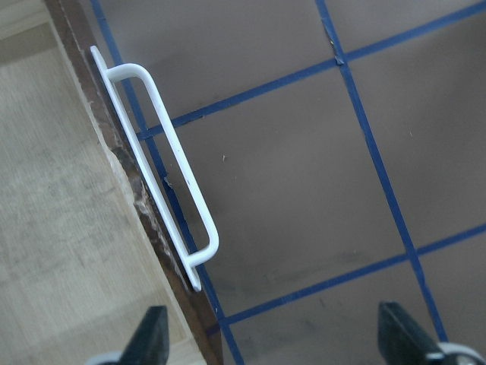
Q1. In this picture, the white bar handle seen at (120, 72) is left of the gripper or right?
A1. left

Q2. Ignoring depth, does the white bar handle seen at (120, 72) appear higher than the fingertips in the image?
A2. yes

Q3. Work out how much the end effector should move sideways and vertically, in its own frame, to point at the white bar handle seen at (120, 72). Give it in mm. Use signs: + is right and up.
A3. [-105, 129]

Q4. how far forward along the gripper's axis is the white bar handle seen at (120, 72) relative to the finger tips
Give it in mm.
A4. 115

